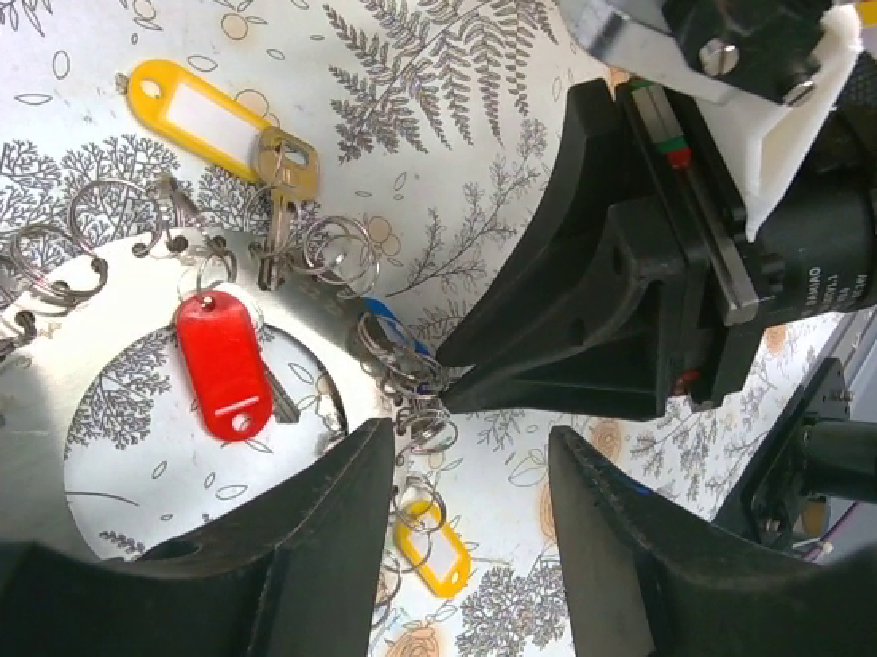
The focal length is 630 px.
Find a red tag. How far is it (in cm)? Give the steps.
Pixel: (217, 334)
Opposite edges: (202, 292), (248, 438)
Size in the image = sqrt((248 - 202)^2 + (438 - 292)^2) = 153 px
Physical size ≈ 4.8 cm
Depth = focal length * physical size / size in the image = 630 * 4.8 / 153 = 19.8 cm
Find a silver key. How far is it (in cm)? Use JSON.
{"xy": [284, 163], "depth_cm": 20.8}
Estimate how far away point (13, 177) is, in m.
0.160
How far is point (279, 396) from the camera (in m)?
0.210
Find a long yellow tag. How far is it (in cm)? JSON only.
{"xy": [174, 101], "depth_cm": 18.5}
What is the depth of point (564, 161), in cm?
17.9
